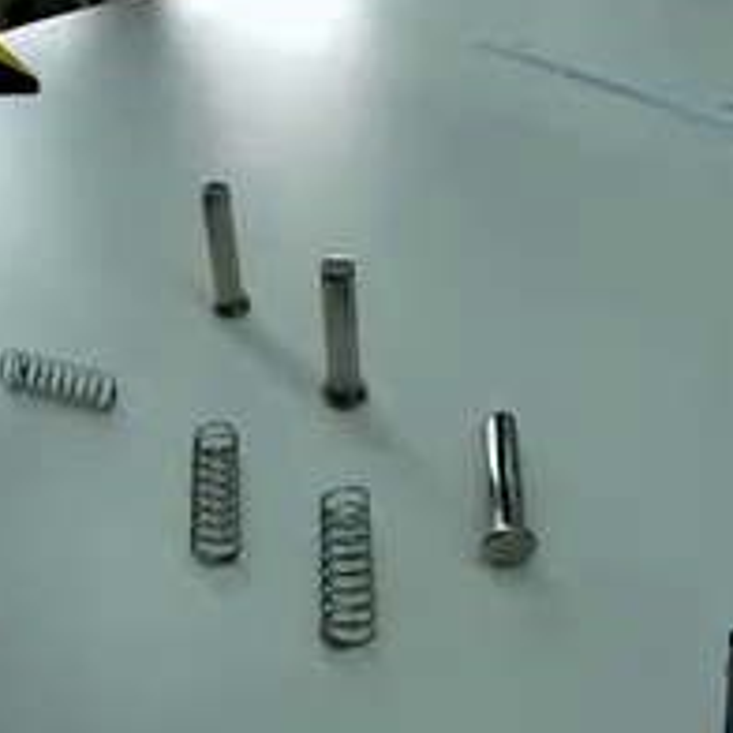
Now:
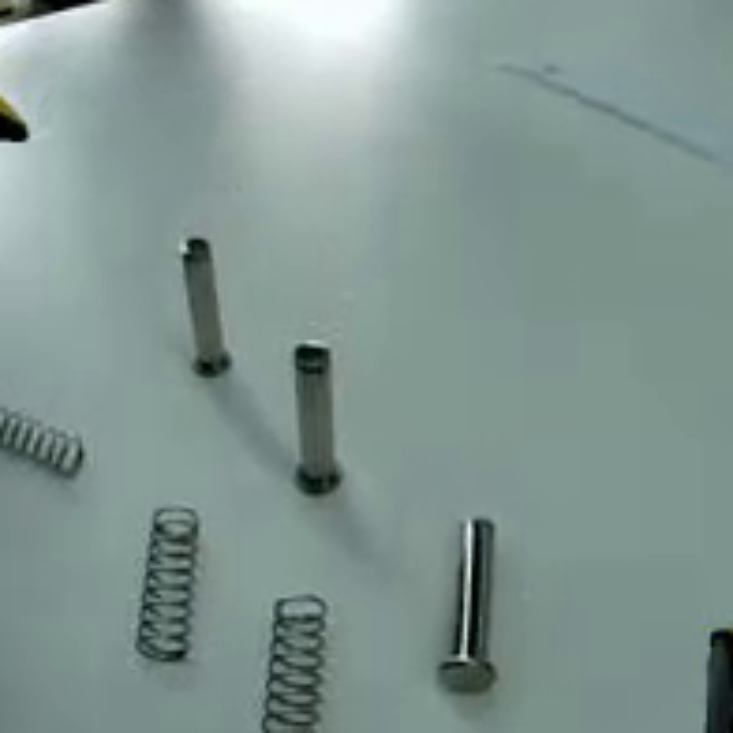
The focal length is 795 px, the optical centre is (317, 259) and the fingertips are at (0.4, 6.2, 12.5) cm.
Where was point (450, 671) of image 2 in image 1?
[493, 542]
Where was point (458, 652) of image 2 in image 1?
[497, 525]
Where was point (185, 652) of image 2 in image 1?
[235, 554]
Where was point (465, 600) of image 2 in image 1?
[496, 481]
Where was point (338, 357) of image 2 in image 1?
[360, 274]
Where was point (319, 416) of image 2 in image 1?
[345, 331]
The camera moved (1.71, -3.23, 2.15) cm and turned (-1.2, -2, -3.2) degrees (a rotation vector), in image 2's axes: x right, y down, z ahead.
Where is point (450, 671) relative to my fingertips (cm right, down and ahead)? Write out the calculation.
Same point in image 1: (493, 542)
Lens distortion: too large to triangulate
Estimated depth ≈ 20.2 cm
Right of the camera ≈ 3.8 cm
Down from the camera ≈ 11.7 cm
Offset = (right, down, depth) - fingertips = (3.8, 11.7, 20.2) - (0.4, 6.2, 12.5) = (3.4, 5.5, 7.7) cm
Between the fingers? no
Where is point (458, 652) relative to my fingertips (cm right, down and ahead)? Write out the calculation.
Same point in image 1: (497, 525)
Lens distortion: too large to triangulate
Estimated depth ≈ 20.6 cm
Right of the camera ≈ 4.0 cm
Down from the camera ≈ 11.3 cm
Offset = (right, down, depth) - fingertips = (4.0, 11.3, 20.6) - (0.4, 6.2, 12.5) = (3.6, 5.1, 8.1) cm
Between the fingers? no
